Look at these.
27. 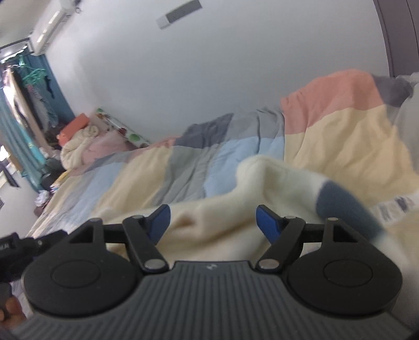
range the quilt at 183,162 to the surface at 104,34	166cm
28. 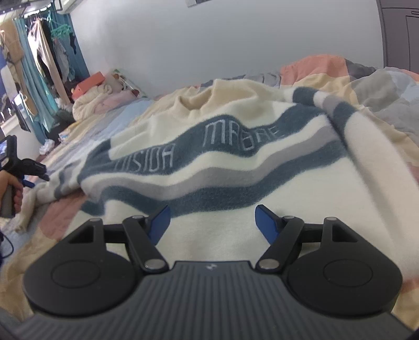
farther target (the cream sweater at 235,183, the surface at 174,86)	the surface at 174,86
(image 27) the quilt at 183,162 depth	48cm
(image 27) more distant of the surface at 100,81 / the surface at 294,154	the surface at 100,81
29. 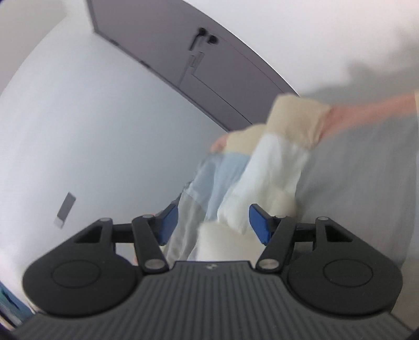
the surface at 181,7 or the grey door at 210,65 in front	the surface at 181,7
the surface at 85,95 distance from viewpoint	140cm
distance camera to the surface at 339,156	20cm
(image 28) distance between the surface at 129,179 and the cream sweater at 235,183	17cm
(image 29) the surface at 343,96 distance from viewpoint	67cm
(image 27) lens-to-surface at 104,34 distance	128cm
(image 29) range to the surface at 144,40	118cm
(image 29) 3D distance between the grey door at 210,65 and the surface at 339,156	106cm
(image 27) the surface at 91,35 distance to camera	129cm
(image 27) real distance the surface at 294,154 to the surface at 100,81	196cm
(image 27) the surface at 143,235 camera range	8cm
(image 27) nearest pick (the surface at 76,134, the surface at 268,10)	the surface at 268,10
